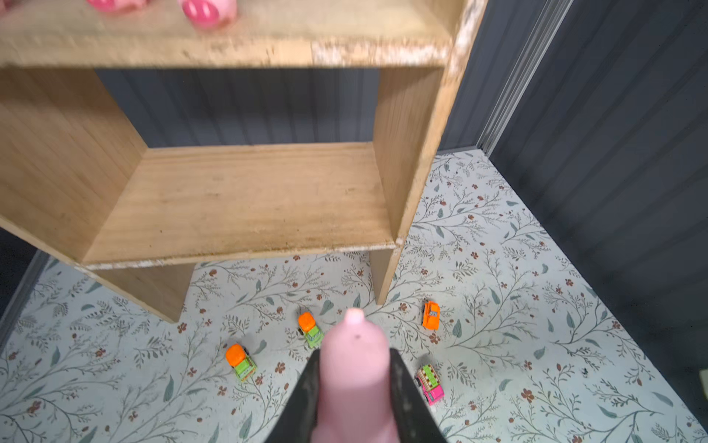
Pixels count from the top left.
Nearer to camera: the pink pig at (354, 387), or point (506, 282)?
the pink pig at (354, 387)
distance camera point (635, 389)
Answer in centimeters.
42.3 cm
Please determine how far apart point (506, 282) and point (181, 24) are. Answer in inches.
24.2 in
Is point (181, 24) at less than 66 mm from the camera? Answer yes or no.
no
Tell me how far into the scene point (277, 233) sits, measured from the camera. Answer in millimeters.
321 mm
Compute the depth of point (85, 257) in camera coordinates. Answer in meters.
0.292 m
